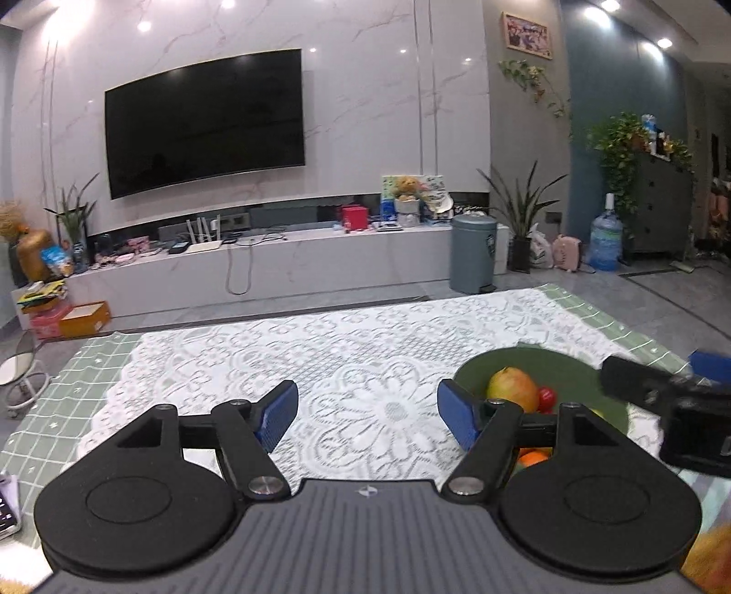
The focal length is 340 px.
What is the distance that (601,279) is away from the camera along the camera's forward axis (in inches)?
77.54

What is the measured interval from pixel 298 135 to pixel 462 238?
1.05m

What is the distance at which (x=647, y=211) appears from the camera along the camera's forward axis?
2080mm

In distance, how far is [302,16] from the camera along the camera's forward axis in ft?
4.73

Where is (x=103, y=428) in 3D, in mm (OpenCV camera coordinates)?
(-376, 177, 355)

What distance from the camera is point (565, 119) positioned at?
1959 millimetres

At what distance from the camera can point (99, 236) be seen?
1748 millimetres

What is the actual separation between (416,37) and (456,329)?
78.01 inches

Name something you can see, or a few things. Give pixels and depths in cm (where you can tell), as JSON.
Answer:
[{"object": "grey bin", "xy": [473, 254], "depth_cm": 173.1}, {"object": "green checked tablecloth", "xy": [64, 393]}, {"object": "round stool", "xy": [23, 370]}, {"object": "mango", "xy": [512, 389], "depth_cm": 34.3}, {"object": "white lace cloth", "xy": [366, 347]}, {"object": "bowl", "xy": [571, 361], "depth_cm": 35.2}]

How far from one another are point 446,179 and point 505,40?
1.18 m

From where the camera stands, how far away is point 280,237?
1.83 metres

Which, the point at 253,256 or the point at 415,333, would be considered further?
the point at 253,256

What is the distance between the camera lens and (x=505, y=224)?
7.013ft

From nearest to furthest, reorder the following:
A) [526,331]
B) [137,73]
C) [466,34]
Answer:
1. [526,331]
2. [137,73]
3. [466,34]

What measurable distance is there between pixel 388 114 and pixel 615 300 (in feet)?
5.78

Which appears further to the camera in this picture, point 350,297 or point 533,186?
point 533,186

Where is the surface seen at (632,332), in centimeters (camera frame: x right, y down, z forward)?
(54.4, 5.7, 54.0)

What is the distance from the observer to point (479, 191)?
210.0 centimetres
